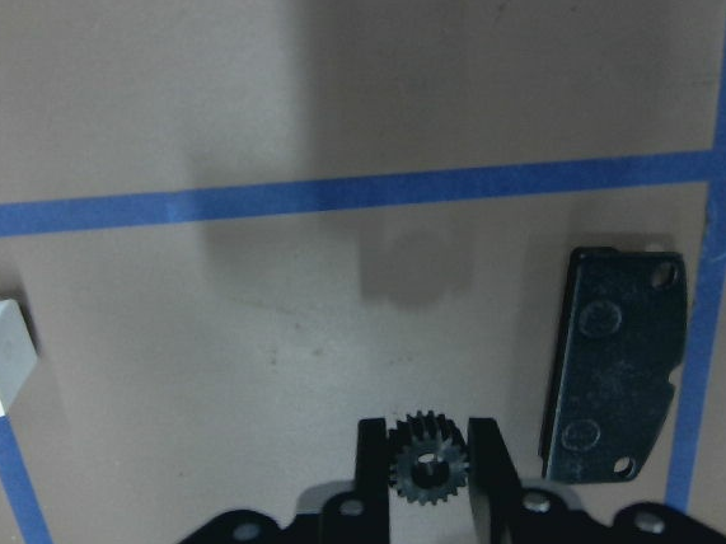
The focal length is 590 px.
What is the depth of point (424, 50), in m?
0.165
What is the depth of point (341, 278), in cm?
18.8
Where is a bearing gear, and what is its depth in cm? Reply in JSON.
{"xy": [430, 451], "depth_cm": 14.0}
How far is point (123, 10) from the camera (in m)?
0.156
